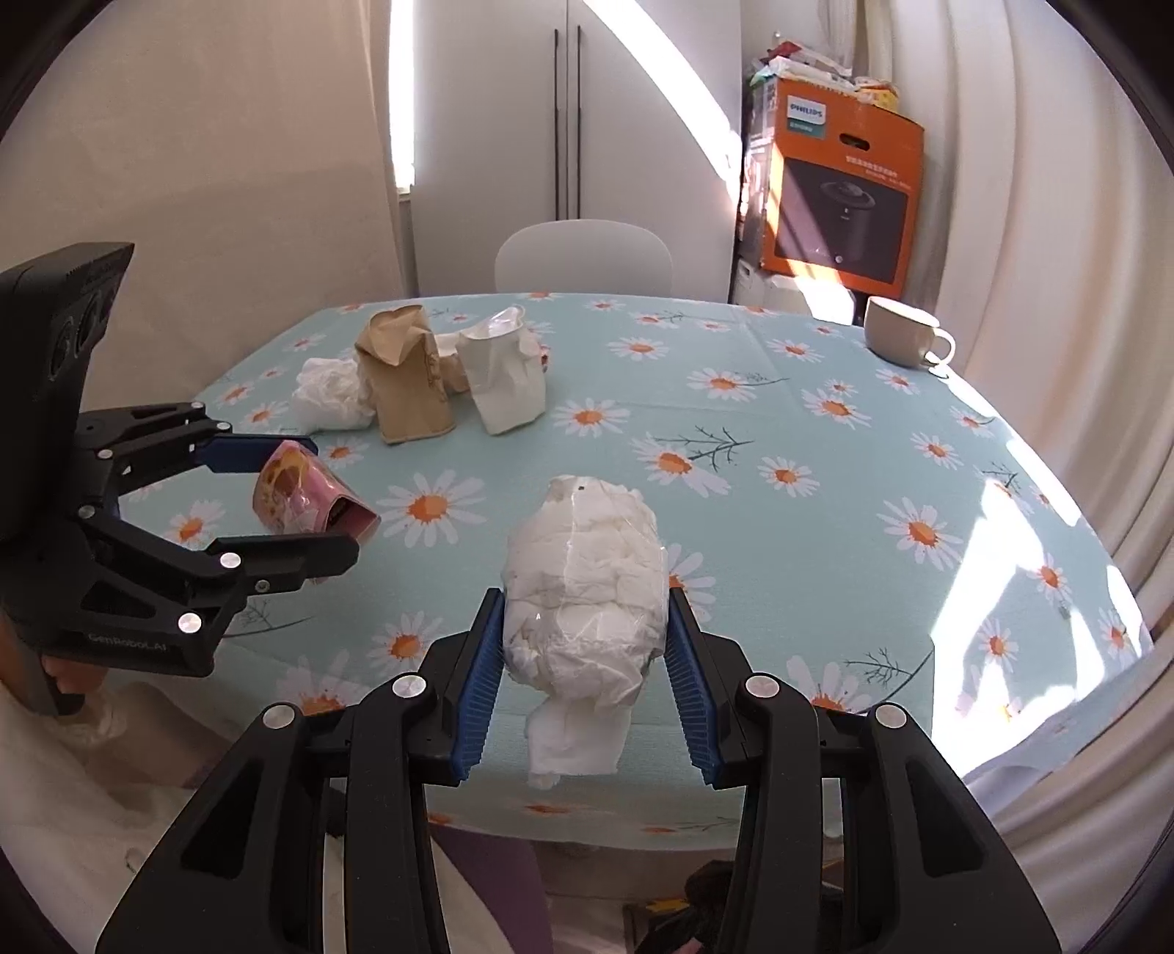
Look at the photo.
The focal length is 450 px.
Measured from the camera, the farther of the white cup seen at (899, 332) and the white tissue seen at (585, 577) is the white cup.
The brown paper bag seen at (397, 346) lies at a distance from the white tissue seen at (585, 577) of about twenty-four centimetres.
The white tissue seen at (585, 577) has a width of four centimetres.
